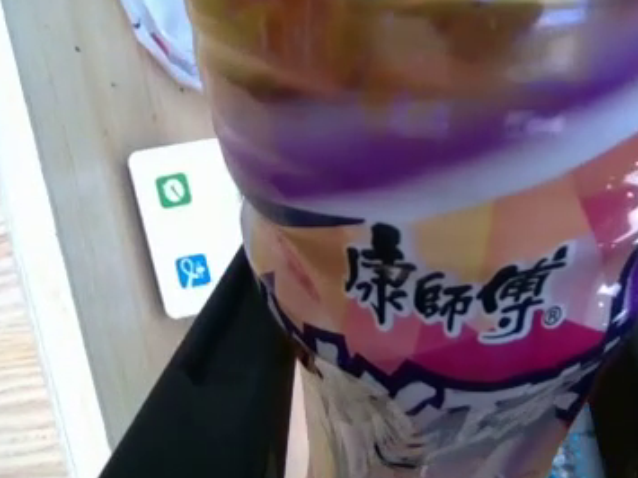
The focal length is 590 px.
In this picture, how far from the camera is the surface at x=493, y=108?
5.6 cm
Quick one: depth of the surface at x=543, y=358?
7.4 cm
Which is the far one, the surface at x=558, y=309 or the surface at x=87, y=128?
The surface at x=87, y=128
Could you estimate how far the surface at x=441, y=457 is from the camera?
8.7 cm
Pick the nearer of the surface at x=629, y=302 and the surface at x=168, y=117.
The surface at x=629, y=302
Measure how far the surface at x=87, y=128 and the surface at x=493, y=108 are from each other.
29.6 cm
